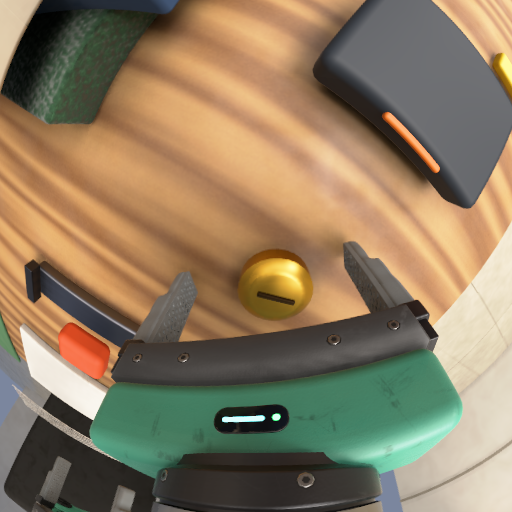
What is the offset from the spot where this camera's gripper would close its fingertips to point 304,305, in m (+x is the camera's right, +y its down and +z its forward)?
(0.029, 0.028, 0.006)

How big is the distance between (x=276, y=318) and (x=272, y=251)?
0.169 ft

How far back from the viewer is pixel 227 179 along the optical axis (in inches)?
5.93

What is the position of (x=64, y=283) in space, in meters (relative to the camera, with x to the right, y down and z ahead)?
(-0.198, 0.028, 0.183)

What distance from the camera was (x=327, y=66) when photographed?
0.080 m

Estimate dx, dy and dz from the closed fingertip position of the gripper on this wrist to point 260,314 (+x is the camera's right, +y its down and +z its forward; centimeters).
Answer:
(-0.4, 3.5, 0.8)

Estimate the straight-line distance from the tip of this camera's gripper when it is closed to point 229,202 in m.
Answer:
0.054

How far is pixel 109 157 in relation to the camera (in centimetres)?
14.2

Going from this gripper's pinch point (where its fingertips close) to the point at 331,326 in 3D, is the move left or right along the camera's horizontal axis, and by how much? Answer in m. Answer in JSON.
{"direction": "right", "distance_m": 0.017}

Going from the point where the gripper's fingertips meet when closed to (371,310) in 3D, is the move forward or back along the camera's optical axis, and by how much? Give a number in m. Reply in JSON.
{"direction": "back", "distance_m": 0.053}

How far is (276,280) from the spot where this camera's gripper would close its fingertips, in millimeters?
12

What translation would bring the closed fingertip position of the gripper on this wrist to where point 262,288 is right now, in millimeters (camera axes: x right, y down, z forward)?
(-3, 13, -3)

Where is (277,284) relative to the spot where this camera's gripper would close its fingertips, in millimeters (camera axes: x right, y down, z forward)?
(7, 10, -5)

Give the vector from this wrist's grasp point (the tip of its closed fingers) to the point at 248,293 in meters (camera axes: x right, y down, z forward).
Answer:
(-0.013, 0.017, -0.001)

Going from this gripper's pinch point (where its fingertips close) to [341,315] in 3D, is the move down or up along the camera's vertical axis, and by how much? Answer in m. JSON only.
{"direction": "down", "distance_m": 0.045}

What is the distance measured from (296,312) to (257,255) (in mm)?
52

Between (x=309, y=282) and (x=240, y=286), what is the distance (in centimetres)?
4.9

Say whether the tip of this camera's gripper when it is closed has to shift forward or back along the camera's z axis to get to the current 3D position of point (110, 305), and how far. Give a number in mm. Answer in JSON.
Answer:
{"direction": "forward", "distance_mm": 40}

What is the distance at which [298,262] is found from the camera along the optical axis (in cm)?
16.2

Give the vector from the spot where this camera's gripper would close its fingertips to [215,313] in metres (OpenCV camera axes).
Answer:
(-0.043, 0.041, 0.036)
